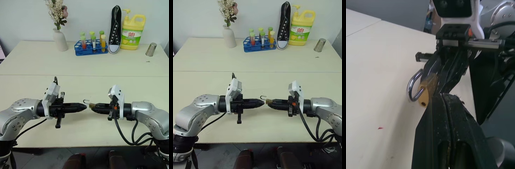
* **the padlock located at (424,92) z-depth (centimeters):** 11.5
* **nearest to cam (the surface at (467,10)|the surface at (409,131)):** surface at (467,10)
* **sensor-to-surface at (502,40) distance (centimeters):** 15.4
* **range to the surface at (459,41) (centimeters):** 14.9
* **the surface at (409,131) to the padlock located at (424,92) straight line (centimeters):** 12.0
